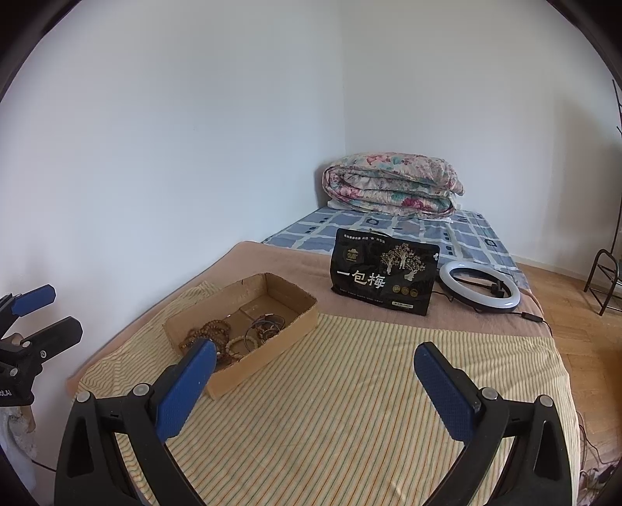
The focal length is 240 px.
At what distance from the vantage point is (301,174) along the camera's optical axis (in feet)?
3.668

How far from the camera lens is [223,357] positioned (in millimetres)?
377

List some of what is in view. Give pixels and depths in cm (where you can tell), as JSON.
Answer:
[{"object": "black snack bag", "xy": [383, 280], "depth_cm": 50.3}, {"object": "ring light", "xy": [479, 286]}, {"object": "tan blanket", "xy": [272, 256], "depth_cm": 74.7}]

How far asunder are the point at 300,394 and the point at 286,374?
0.048 m

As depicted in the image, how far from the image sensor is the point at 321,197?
1.373m

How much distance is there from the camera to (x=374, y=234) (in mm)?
499

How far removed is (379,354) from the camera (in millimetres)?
390

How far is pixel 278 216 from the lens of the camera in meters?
1.015

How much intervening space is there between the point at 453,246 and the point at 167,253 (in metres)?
0.985

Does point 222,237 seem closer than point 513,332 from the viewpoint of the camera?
No

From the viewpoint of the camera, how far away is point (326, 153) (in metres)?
1.323

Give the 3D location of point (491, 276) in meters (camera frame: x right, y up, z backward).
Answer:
(0.540, -0.018, -0.577)

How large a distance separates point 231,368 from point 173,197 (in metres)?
0.478

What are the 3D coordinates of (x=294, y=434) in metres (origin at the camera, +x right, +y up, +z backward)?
(-0.024, -0.221, -0.268)

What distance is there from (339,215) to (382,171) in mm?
320

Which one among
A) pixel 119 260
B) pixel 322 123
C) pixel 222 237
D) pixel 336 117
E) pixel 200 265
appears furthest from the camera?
pixel 336 117

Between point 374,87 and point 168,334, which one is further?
point 374,87

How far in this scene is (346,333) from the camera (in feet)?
1.452
